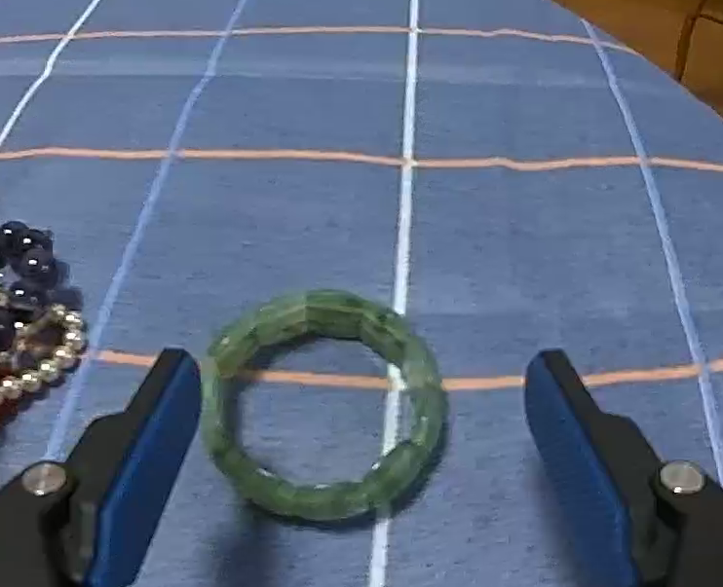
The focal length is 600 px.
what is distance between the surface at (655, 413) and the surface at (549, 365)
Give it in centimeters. Around 6.5 cm, point to point.
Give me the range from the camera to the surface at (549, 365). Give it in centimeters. It's 11.0 cm away.
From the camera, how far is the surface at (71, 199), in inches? Approximately 8.1 in.
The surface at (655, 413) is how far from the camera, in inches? Looks like 5.9 in.
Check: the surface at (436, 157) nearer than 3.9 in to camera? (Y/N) N
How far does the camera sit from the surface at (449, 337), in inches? I'd say 6.8 in.
